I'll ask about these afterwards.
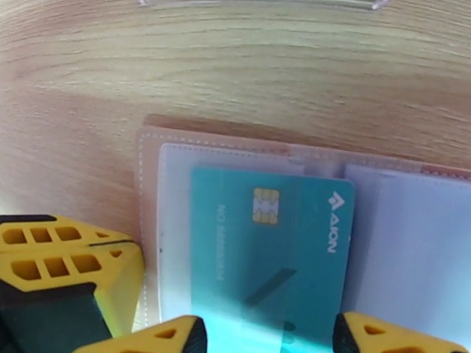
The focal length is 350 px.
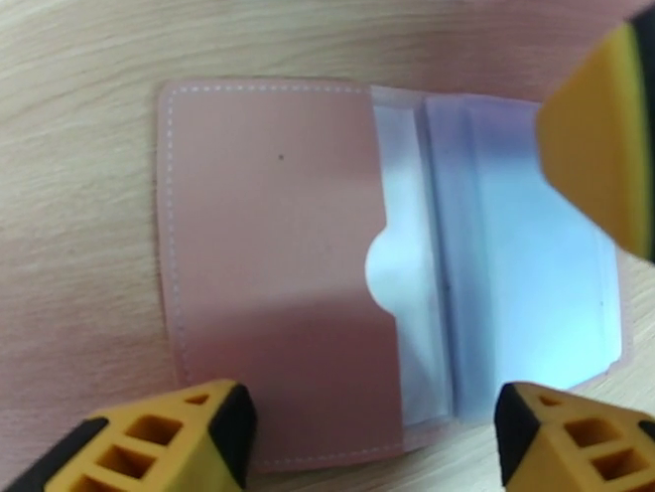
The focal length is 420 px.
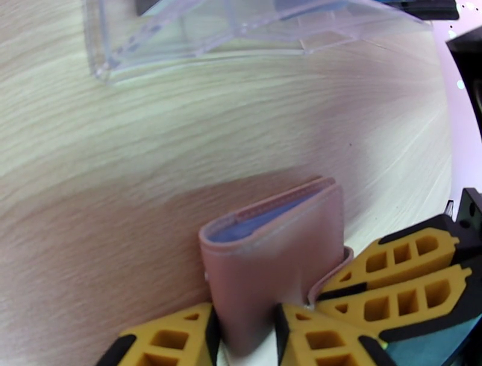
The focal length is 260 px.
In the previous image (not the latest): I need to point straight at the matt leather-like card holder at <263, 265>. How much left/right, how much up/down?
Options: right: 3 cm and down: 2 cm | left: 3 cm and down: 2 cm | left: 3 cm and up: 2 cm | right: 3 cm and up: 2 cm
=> left: 3 cm and up: 2 cm
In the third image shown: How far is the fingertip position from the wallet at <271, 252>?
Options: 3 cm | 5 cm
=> 3 cm
